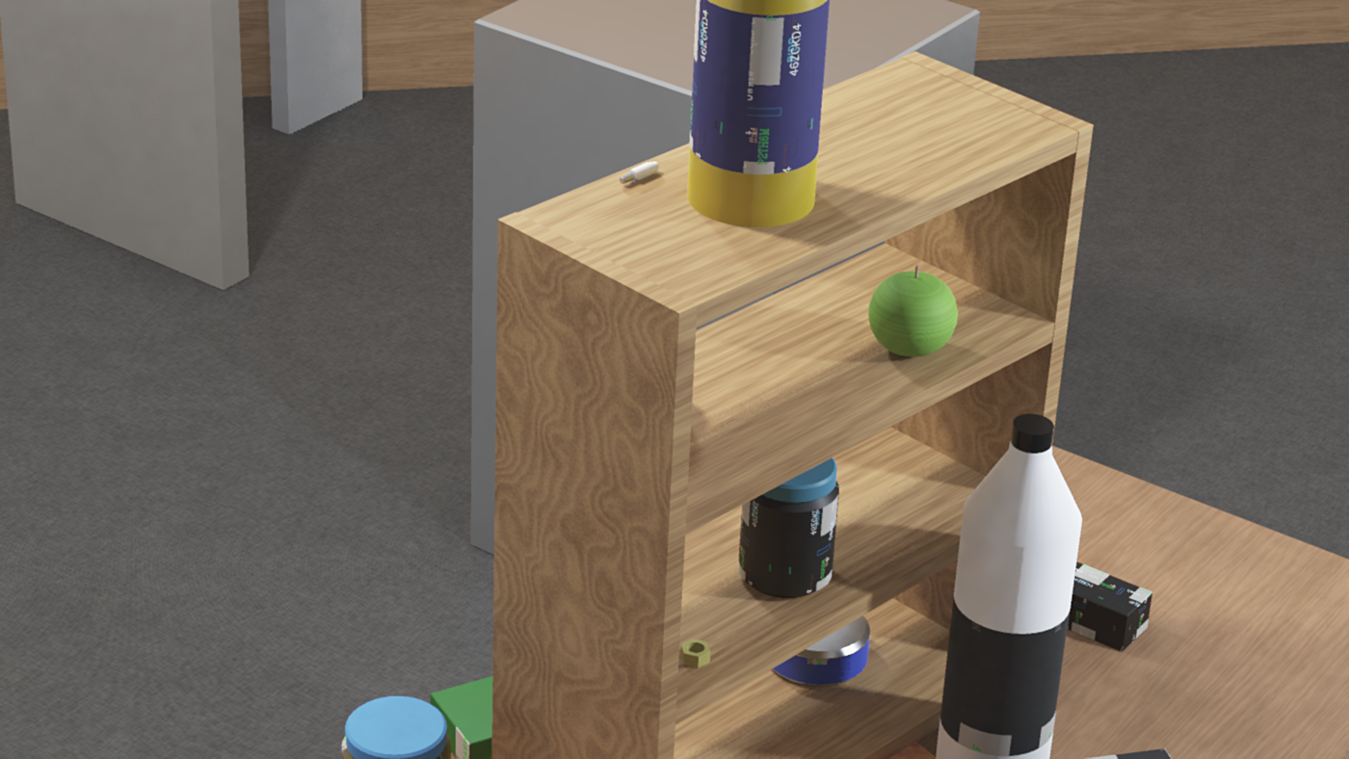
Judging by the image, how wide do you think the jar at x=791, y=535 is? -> It measures about 0.07 m.
